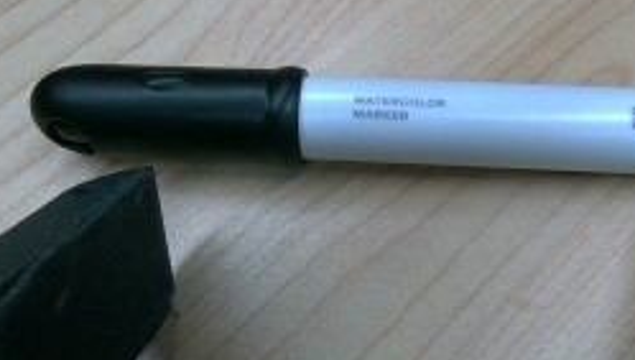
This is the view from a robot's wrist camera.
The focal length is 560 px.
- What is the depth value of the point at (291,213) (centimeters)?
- The point at (291,213) sits about 10.2 centimeters away.
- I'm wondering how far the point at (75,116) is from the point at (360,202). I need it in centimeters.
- That's roughly 5.0 centimeters.
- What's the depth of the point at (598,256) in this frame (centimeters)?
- 9.2 centimeters.
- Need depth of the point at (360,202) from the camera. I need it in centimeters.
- I'd say 10.2 centimeters.
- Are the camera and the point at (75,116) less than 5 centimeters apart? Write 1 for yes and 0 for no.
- 0
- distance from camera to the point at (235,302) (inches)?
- Somewhere near 3.8 inches.
